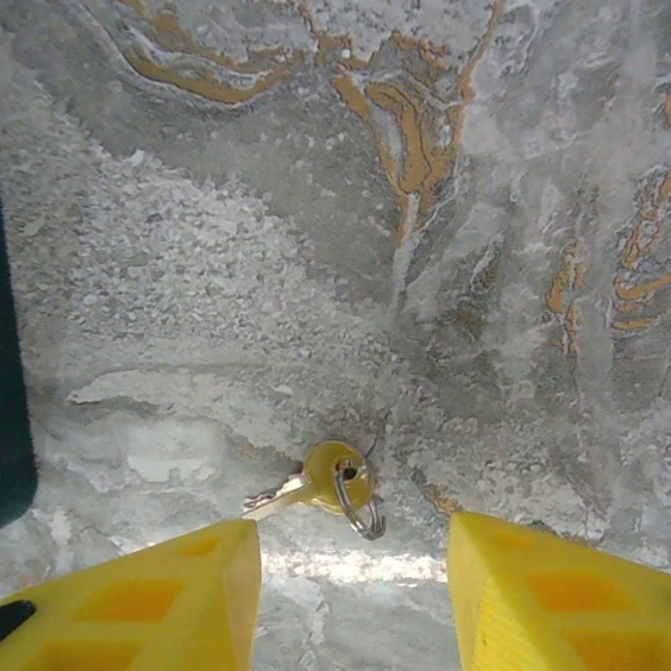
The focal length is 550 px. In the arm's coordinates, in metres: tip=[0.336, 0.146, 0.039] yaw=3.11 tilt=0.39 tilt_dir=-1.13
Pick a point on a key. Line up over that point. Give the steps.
Key: at (311, 485)
Where the gripper would land: (374, 491)
Offset right in the image ~ -0.014 m
Offset up in the image ~ 0.001 m
Image right, in the arm's axes = (cos(yaw), sin(yaw)) = (cos(3.11), sin(3.11)) = (-1.000, 0.032)
Image up, in the arm's axes = (-sin(yaw), cos(yaw)) = (-0.032, -1.000)
Move = offset right * image right + offset up * image up = -0.014 * (-1.000, 0.032) + 0.001 * (-0.032, -1.000) = (0.014, -0.001) m
New position = tip + move = (0.336, 0.146) + (0.014, -0.001) = (0.350, 0.145) m
Length of the move = sqrt(0.014**2 + (-0.001)**2) = 0.014 m
Lined up to begin with (within 0.02 m)? 0.014 < 0.02, so yes
